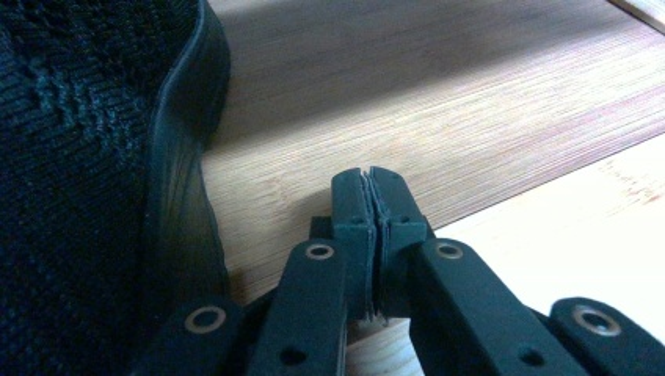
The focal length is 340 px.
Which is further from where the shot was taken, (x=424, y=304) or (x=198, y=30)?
(x=198, y=30)

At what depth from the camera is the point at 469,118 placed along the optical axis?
13.8cm

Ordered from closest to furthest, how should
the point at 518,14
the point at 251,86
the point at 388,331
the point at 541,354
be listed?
the point at 541,354, the point at 388,331, the point at 251,86, the point at 518,14

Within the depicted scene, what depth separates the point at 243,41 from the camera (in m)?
0.169

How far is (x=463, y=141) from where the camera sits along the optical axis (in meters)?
0.131

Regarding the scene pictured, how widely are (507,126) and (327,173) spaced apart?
0.245ft

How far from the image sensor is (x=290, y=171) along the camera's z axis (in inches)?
4.96

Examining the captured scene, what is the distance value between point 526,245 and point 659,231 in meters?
0.046

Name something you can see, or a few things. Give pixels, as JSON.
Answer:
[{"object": "black knit shoe", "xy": [85, 157]}]

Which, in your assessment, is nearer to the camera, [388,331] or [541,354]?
[541,354]

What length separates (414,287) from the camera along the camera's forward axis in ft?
0.234

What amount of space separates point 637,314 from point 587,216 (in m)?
0.031

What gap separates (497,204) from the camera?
116mm

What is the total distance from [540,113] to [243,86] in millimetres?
126

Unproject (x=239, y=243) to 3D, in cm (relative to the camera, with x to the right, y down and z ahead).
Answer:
(-3.0, 1.8, 11.1)

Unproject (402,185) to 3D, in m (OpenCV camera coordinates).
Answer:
(0.018, -0.001, 0.090)

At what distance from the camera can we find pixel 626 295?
101 mm

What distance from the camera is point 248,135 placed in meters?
0.136
